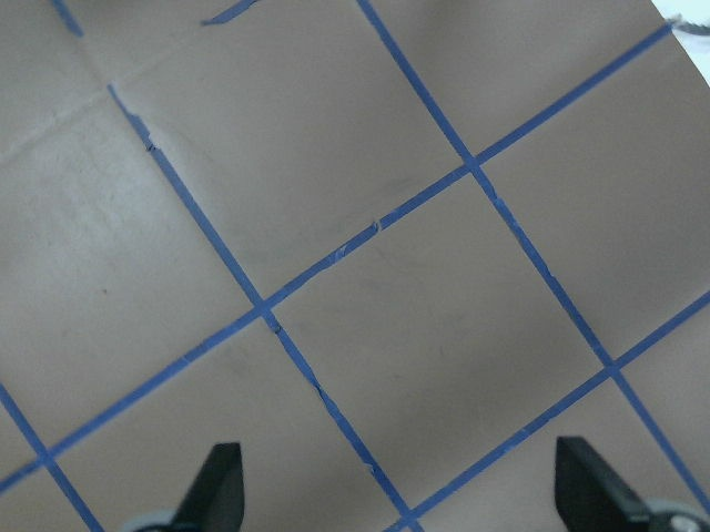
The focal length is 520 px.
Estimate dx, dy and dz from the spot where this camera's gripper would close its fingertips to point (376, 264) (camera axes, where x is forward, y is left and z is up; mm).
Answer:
(325, -6, 59)

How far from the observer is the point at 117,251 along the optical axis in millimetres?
476

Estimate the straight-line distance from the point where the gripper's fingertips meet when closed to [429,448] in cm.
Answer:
34.7

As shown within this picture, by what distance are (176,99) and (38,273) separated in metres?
0.205

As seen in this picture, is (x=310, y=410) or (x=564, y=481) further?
(x=310, y=410)

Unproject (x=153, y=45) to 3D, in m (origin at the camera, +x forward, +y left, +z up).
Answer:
(0.480, 0.190, 0.206)

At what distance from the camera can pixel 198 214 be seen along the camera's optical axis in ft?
1.573

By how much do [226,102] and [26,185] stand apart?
0.200 meters

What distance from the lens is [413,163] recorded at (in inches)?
19.20

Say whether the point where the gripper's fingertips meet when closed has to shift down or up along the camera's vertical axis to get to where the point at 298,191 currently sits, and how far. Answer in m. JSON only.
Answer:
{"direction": "up", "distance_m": 0.128}

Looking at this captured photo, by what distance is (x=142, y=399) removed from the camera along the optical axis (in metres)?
0.475

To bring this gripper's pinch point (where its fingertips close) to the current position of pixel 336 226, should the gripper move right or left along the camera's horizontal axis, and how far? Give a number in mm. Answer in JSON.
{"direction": "left", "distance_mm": 31}

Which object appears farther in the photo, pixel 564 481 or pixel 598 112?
pixel 598 112

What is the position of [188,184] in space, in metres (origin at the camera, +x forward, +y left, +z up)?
(0.480, 0.157, 0.076)

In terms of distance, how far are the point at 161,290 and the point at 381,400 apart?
0.228 meters

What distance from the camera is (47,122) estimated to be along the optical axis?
0.476 metres

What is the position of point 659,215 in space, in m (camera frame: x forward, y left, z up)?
(0.495, -0.290, 0.049)

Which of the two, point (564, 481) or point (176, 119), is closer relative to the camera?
point (564, 481)

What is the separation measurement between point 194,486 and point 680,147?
540 millimetres

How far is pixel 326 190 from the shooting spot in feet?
1.589

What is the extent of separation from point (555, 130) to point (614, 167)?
6.7cm

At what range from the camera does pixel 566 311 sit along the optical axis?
19.32 inches

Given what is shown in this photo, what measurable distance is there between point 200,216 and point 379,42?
23.6 centimetres

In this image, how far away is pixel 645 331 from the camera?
1.615 ft

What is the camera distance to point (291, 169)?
0.483m
